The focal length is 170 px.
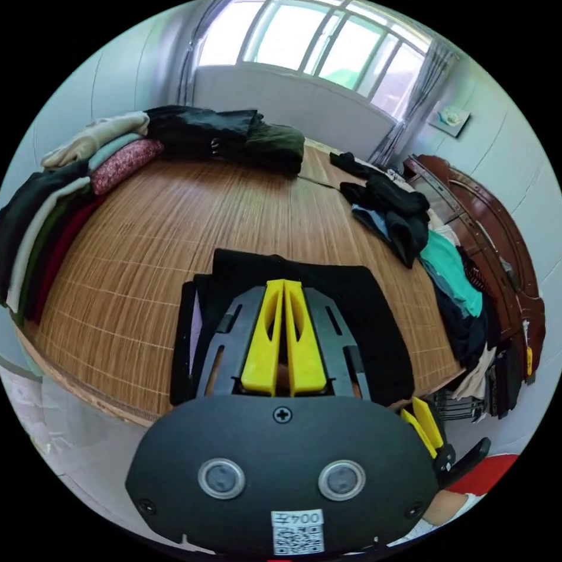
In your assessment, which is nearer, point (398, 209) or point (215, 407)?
point (215, 407)

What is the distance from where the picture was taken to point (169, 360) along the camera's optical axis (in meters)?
0.194

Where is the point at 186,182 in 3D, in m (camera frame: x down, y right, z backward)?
(-0.296, -0.283, -0.404)

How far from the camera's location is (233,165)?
1.688 feet

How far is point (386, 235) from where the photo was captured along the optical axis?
0.525 meters

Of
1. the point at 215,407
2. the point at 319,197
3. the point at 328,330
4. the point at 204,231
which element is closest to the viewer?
the point at 215,407

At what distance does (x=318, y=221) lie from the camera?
1.507ft

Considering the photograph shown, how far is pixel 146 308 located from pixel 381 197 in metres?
0.839

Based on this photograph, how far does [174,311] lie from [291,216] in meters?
0.363

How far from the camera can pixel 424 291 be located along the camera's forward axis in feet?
1.539

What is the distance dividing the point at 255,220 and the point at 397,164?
2.391m

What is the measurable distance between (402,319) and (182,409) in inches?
19.09

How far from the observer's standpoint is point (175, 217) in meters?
0.331

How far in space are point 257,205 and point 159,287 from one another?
312 mm

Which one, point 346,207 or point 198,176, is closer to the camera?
point 198,176

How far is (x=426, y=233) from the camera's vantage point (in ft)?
1.987

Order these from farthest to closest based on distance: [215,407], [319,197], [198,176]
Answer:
[319,197]
[198,176]
[215,407]

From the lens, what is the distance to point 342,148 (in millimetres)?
1615

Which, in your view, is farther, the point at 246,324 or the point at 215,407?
the point at 246,324

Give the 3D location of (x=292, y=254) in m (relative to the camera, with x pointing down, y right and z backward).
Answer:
(-0.057, 0.025, -0.364)

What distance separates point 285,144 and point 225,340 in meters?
0.650

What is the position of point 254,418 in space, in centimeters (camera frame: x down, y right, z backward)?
(4.5, -0.9, -4.3)

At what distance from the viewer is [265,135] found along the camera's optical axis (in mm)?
483
